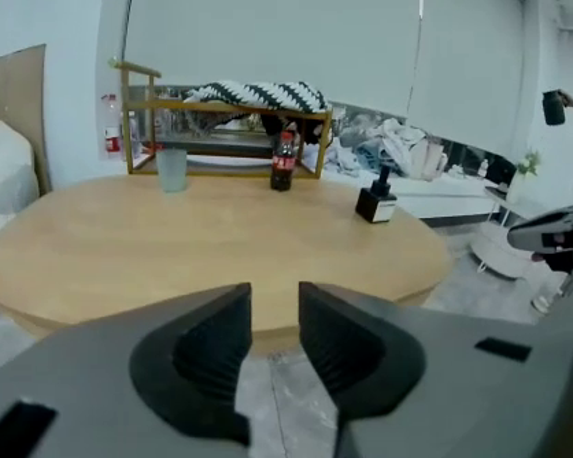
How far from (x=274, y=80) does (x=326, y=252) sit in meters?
0.965

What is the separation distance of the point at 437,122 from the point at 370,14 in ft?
2.985

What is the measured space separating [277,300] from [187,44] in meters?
1.174

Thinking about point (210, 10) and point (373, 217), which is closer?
point (373, 217)

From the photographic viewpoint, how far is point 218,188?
1.786ft

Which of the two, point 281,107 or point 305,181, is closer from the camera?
point 281,107

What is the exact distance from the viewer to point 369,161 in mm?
1234

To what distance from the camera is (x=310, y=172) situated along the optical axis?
770 mm

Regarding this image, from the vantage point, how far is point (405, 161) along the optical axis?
109.3 centimetres

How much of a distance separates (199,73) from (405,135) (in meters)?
1.241

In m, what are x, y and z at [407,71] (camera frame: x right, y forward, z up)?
(0.800, 0.973, 0.954)

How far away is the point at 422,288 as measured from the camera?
12.31 inches

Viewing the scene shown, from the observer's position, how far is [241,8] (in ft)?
2.116

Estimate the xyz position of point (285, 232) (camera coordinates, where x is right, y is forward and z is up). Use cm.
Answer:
(-0.1, 41.1, -0.7)

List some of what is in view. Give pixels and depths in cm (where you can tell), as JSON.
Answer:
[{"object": "wood rack", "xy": [222, 125]}, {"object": "cup", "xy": [174, 167], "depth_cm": 44.7}, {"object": "bottle", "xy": [284, 162], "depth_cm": 52.5}]

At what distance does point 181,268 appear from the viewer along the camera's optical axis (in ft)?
0.949

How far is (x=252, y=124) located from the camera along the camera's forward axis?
3.010 ft

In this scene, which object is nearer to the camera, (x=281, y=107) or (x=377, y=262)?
(x=377, y=262)
